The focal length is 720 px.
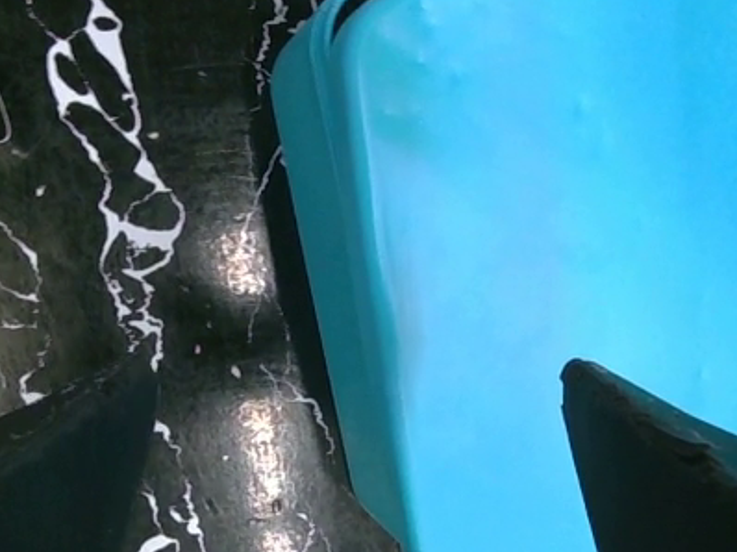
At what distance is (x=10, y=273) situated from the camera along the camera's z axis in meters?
0.22

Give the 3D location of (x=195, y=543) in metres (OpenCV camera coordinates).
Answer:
(-0.059, 0.092, 0.245)

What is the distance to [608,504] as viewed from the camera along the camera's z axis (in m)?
0.12

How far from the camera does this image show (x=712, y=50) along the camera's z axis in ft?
0.74

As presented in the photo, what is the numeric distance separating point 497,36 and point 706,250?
0.10 m

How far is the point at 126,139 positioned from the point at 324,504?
14.4 centimetres

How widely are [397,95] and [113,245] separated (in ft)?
0.35

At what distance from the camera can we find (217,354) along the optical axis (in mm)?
246

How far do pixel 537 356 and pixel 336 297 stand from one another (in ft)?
0.21

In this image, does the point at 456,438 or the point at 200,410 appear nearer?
the point at 456,438

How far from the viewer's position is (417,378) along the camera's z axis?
20.1cm

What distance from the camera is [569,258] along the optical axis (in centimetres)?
21.3

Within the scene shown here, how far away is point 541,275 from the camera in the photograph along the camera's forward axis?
21.0cm

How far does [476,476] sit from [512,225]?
0.07 meters

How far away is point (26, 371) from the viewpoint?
226mm

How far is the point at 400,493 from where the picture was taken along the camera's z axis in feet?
0.68

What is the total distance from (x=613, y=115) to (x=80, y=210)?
167 millimetres

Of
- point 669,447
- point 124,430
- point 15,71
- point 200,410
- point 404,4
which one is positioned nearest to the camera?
point 669,447

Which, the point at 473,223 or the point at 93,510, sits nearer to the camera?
the point at 93,510

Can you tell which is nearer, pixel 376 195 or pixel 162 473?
pixel 376 195

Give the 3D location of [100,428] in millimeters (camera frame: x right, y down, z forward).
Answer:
(-43, 25, 117)

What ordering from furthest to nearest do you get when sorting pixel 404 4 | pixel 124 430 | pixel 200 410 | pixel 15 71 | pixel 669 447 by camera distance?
pixel 200 410 > pixel 15 71 > pixel 404 4 > pixel 124 430 > pixel 669 447

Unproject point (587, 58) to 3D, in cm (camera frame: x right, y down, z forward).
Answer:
(6.4, -6.3, 21.0)
